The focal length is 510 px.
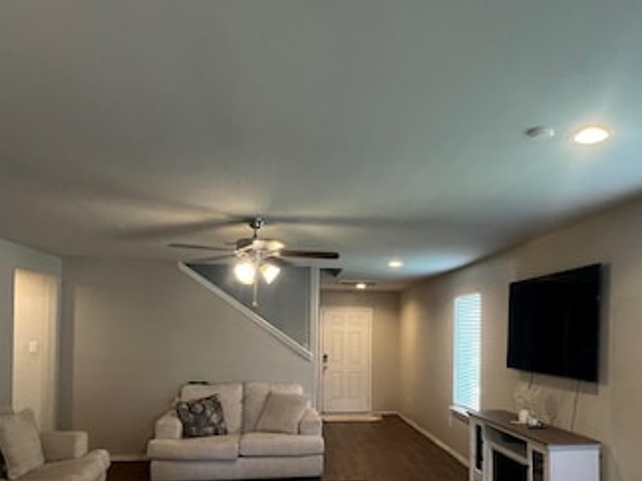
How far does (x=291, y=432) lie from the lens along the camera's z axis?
531cm

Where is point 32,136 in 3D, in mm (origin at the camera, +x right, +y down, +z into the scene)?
(-1236, -418, 2463)

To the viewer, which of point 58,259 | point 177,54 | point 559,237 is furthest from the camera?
point 58,259

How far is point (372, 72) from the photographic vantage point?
179 cm

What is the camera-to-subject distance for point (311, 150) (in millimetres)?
2515

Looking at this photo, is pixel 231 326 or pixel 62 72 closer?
pixel 62 72

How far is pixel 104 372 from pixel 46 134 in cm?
440

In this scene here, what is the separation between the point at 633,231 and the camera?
3.13 metres

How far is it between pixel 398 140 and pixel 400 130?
0.11 metres

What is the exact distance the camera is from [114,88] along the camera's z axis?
1989 mm

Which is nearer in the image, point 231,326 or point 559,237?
point 559,237

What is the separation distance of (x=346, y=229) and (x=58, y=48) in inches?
108

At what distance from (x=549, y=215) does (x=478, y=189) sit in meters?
0.92

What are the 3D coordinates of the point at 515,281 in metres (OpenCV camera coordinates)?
(1.88, 0.41, 4.71)

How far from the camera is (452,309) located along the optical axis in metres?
6.59

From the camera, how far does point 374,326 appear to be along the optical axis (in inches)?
361

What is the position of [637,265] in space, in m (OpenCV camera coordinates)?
(2.00, 0.17, 3.06)

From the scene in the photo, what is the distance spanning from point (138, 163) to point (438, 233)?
2.46m

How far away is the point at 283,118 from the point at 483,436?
3.51 m

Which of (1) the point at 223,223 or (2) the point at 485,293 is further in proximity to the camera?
(2) the point at 485,293

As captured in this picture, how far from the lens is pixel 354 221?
3960mm

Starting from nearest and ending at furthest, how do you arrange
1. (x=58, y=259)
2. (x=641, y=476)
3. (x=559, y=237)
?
(x=641, y=476)
(x=559, y=237)
(x=58, y=259)

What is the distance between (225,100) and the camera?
205 cm
